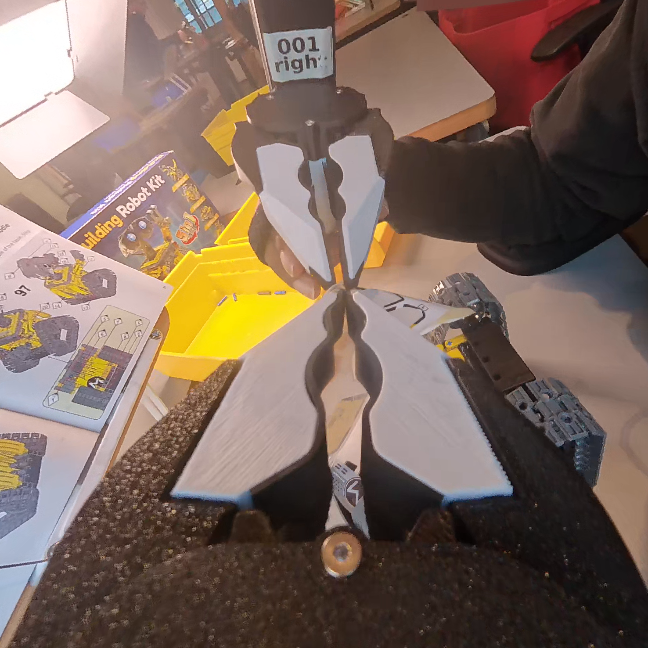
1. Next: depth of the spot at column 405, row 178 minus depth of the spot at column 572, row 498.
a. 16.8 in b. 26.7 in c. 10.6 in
c
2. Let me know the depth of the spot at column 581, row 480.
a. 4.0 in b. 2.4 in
b
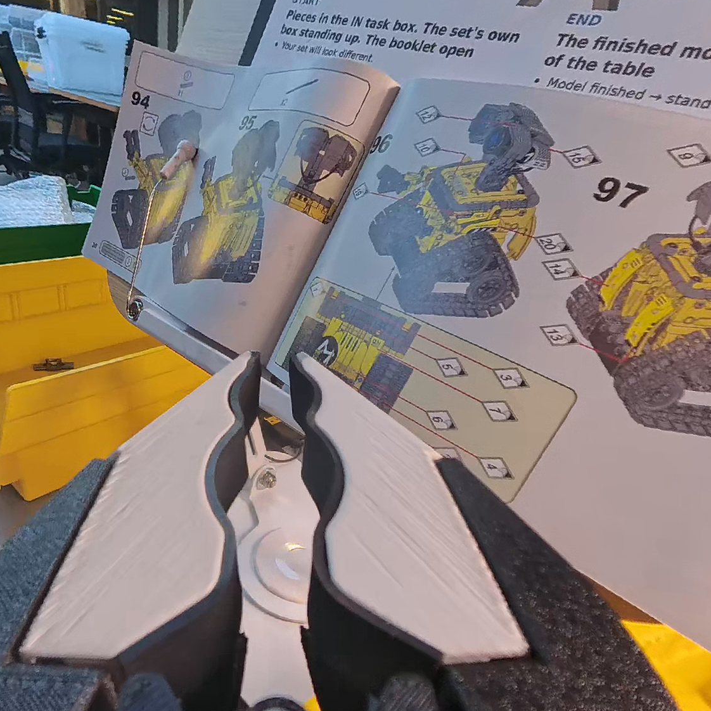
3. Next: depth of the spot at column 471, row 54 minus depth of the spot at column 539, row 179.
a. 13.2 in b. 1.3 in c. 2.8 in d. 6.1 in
b
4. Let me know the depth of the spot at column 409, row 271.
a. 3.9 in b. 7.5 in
b
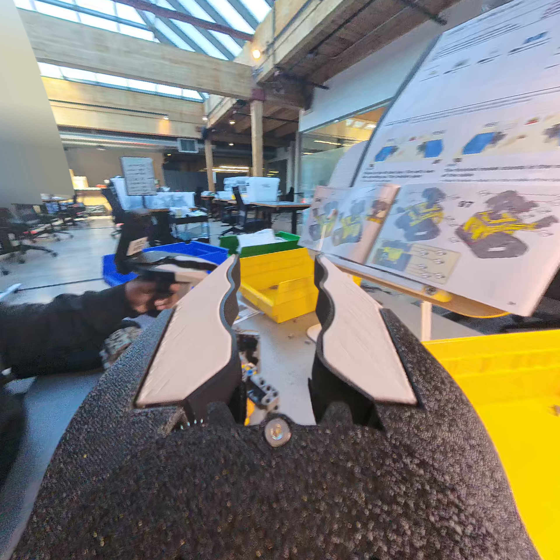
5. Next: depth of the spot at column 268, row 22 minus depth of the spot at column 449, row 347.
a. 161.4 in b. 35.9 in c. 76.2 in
a
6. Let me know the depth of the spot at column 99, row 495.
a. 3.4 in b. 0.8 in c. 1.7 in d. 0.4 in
c
